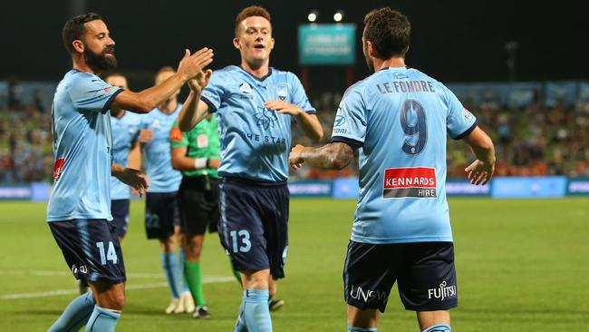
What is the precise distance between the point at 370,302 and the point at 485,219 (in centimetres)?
2041

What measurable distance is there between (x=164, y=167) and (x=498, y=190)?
28.5 m

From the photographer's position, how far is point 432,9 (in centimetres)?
5728

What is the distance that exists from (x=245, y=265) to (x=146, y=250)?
1118 cm

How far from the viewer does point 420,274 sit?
584cm

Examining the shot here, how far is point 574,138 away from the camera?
163 feet

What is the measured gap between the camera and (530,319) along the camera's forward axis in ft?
33.2

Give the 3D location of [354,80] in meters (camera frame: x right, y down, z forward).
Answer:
(3.51, -4.99, 59.12)

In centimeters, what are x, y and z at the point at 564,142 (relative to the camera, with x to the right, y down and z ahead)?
(1325, -113, 4966)

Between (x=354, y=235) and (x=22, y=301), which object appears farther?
(x=22, y=301)

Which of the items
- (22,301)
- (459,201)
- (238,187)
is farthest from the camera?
(459,201)

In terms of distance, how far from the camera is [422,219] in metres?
5.79

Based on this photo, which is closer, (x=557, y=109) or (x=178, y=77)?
(x=178, y=77)

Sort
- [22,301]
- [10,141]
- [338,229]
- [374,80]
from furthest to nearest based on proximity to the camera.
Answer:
[10,141]
[338,229]
[22,301]
[374,80]

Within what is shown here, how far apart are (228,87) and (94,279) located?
6.77 feet

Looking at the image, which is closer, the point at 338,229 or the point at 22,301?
the point at 22,301

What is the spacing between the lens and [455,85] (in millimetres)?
57062

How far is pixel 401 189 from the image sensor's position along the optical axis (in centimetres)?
581

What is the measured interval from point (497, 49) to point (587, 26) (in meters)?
5.36

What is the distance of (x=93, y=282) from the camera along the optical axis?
6719 millimetres

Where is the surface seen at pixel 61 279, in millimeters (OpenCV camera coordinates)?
(-3288, 1603, 14289)

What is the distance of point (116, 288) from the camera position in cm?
676

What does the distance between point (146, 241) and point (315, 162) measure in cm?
1510
